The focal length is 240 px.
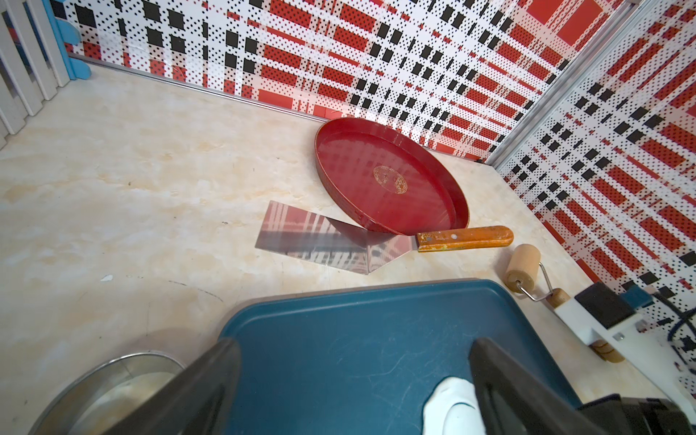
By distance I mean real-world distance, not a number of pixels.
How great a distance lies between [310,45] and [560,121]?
0.67 meters

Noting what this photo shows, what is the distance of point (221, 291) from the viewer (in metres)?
0.22

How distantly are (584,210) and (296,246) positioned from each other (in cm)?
70.8

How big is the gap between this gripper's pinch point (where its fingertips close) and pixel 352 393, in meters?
0.14

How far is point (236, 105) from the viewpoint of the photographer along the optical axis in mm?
410

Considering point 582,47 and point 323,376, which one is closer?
point 323,376

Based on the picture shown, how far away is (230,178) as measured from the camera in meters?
0.30

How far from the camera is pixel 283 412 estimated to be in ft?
0.58

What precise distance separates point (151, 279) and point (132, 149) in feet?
0.53

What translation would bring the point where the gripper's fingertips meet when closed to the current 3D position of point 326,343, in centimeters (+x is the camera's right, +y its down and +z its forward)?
(-2.3, 5.7, 12.3)

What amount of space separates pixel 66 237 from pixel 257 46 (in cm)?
38.3

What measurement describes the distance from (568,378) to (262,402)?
1.229 feet

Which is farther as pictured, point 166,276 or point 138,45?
point 138,45

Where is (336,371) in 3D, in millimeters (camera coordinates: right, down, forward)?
(-12, 124, 206)

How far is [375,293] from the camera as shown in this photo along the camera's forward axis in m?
0.27

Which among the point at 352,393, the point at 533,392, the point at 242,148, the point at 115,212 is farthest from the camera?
the point at 242,148

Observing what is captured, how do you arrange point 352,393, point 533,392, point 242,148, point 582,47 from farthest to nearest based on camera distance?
1. point 582,47
2. point 242,148
3. point 352,393
4. point 533,392

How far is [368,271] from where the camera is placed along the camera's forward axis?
0.971 ft

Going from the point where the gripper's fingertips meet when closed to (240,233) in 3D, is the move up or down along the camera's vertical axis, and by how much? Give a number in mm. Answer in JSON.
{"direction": "up", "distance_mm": 31}

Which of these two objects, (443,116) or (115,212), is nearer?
(115,212)

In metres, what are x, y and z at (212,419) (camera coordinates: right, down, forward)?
(-0.048, 0.067, 0.085)

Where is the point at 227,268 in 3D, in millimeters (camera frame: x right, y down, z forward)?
(-118, 47, 231)

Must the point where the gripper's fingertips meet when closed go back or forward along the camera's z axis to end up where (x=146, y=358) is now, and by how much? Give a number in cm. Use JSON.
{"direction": "forward", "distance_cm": 5.3}

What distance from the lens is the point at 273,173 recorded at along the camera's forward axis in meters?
0.34

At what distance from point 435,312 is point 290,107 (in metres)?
0.46

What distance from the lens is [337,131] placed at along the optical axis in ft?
1.51

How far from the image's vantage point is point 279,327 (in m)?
0.21
